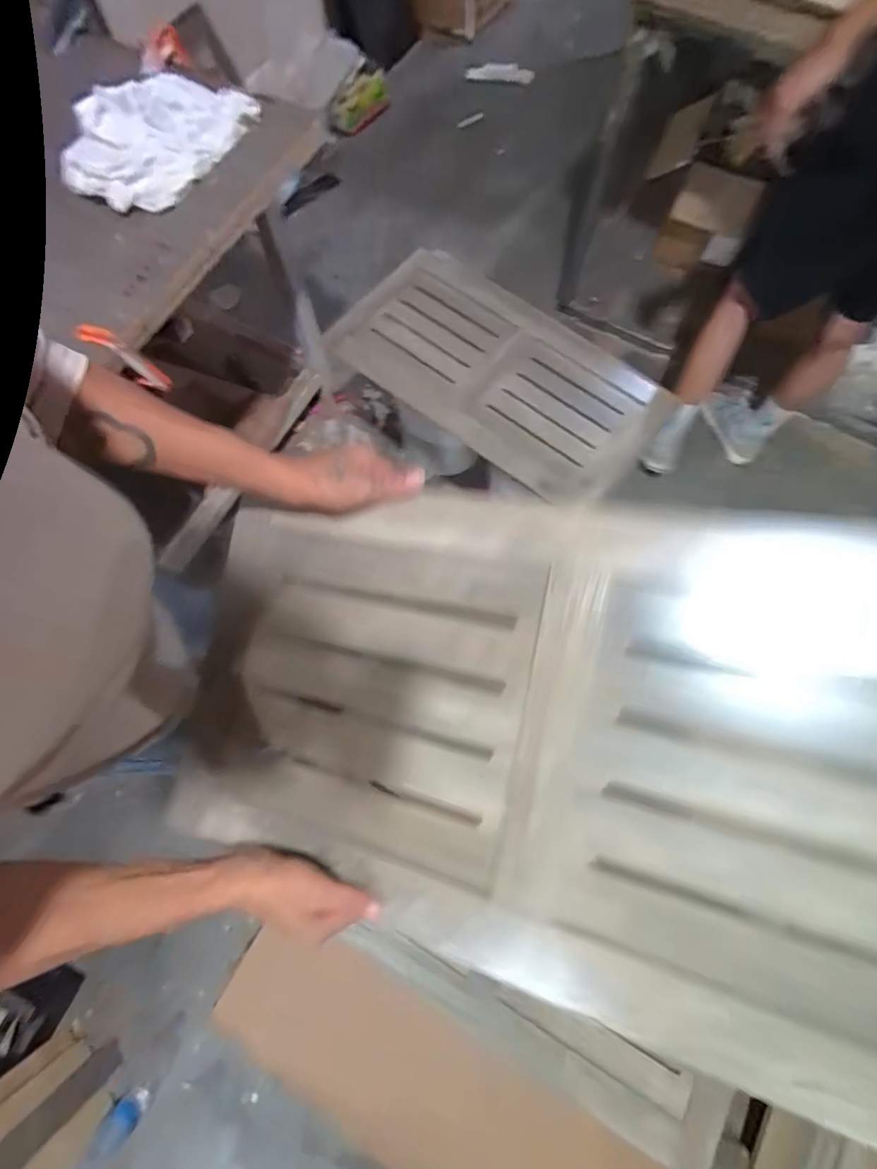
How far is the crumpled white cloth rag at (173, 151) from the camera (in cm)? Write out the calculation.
Edge pixels: (72, 111), (261, 111)
Actual size ~ 32.0 cm
Apparent size = 261 - 72 = 189 px
Focal length ~ 490 px
Depth = focal length * actual size / apparent size = 490 * 32.0 / 189 = 83.0 cm
